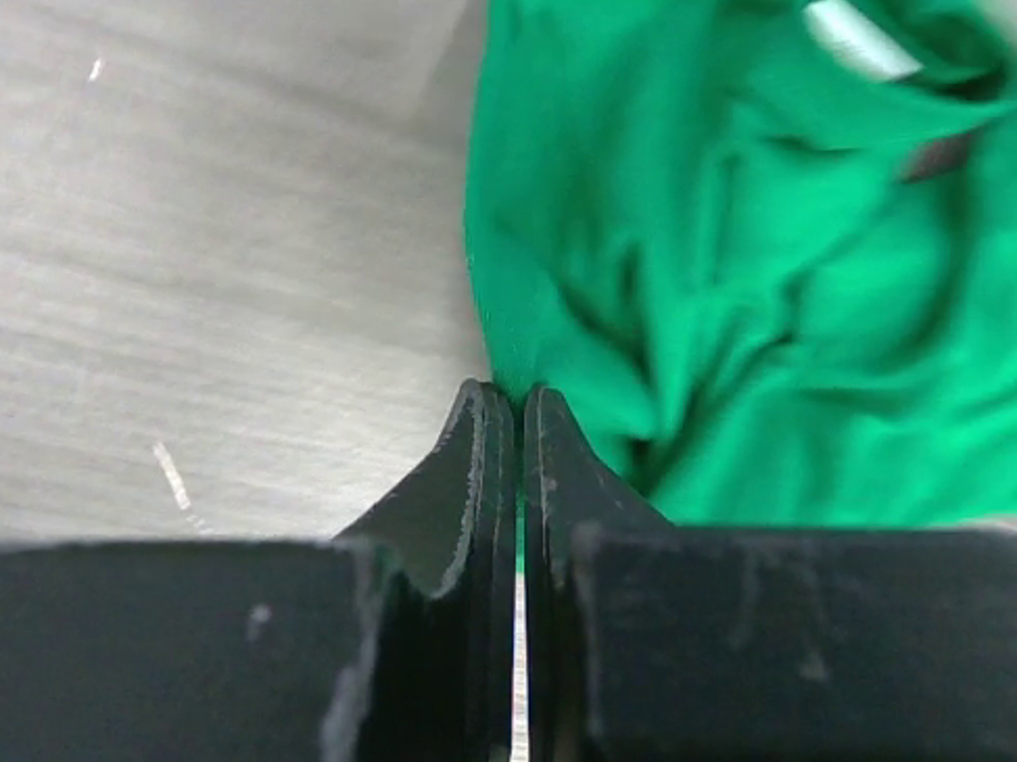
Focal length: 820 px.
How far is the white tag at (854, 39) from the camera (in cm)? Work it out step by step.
Actual span ≈ 3.5 cm
Edge pixels: (811, 2), (898, 78)
Span in the image = sqrt((898 - 811)^2 + (78 - 2)^2) = 116 px
Distance = focal length * actual span / span in the image = 820 * 3.5 / 116 = 24.7 cm
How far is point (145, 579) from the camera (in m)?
0.033
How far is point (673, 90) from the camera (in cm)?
25.3
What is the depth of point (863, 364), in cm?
28.4
